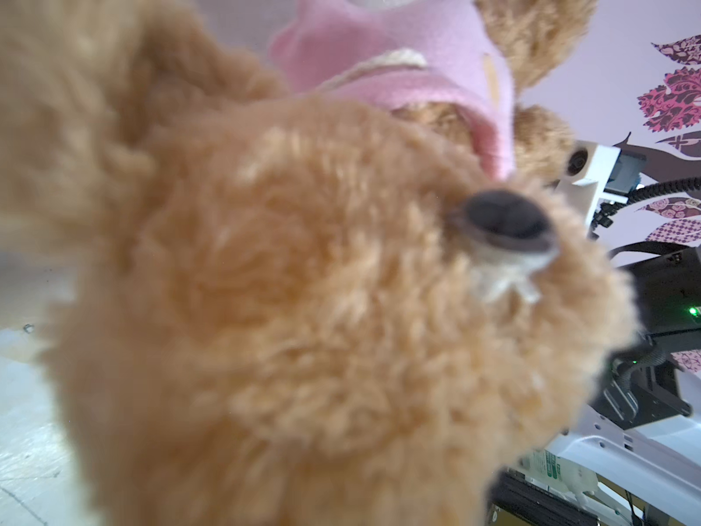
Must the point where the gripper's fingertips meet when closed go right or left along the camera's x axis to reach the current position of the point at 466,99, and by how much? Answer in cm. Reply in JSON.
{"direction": "right", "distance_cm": 3.8}

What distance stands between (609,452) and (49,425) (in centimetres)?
50.5

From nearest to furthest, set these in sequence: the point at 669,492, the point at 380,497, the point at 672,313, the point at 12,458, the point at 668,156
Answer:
the point at 380,497 < the point at 12,458 < the point at 672,313 < the point at 669,492 < the point at 668,156

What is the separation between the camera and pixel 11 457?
12.0cm

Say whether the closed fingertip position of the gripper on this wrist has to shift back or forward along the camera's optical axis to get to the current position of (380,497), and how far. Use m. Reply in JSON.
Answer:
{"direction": "back", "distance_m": 0.046}

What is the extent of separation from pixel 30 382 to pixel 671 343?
0.433 metres

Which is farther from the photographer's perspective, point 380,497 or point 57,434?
point 57,434

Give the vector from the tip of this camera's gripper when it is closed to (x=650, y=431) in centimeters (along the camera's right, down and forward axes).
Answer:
(29.5, 10.5, 21.2)

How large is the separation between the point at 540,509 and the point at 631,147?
67.9 cm

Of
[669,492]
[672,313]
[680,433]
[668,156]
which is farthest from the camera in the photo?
[668,156]

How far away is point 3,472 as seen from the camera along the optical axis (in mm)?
118

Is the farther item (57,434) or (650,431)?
(650,431)

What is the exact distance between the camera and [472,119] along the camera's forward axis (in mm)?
86

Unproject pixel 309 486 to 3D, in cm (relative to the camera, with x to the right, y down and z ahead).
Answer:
(-0.7, 3.4, 5.0)

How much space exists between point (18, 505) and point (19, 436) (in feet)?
0.092

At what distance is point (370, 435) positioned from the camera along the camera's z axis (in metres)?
0.051

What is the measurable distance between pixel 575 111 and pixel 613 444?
519mm

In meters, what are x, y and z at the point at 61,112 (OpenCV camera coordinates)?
(-0.045, -0.022, 0.042)

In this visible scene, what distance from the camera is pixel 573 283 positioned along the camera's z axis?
61 millimetres

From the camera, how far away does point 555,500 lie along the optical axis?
65.2 centimetres

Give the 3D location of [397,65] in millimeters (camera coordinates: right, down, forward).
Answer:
(13, -52, 82)

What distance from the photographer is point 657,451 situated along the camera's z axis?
14.00 inches

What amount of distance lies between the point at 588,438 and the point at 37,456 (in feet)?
1.622

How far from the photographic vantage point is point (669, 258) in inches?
10.09

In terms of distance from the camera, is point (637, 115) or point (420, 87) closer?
point (420, 87)

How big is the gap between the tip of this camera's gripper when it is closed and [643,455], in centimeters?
44.7

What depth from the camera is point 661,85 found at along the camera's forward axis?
0.497 meters
